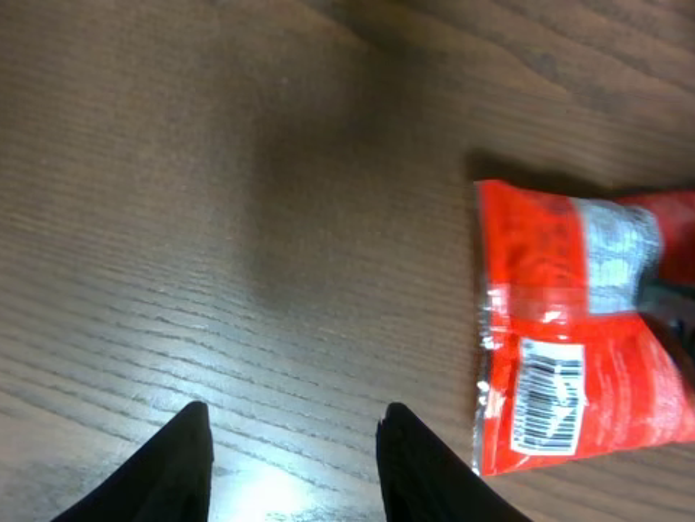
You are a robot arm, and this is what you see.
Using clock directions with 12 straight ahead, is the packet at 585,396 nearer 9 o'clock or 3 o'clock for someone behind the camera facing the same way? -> 3 o'clock
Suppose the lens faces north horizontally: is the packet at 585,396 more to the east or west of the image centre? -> east
